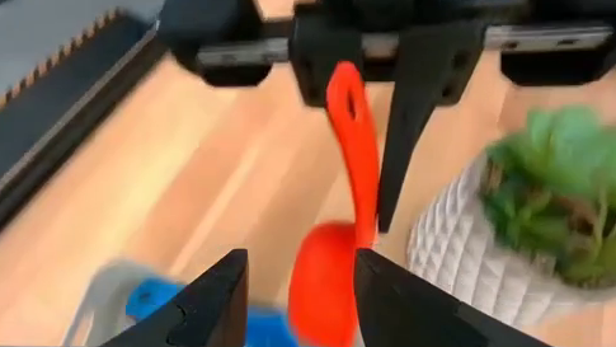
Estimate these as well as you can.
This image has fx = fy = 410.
> What would it take, sideways and vertically, for the arm to point at the red bowl located at column 324, row 286?
right: 1.6 cm, down: 4.1 cm
> please estimate depth for the red bowl located at column 324, row 286
about 17.4 cm
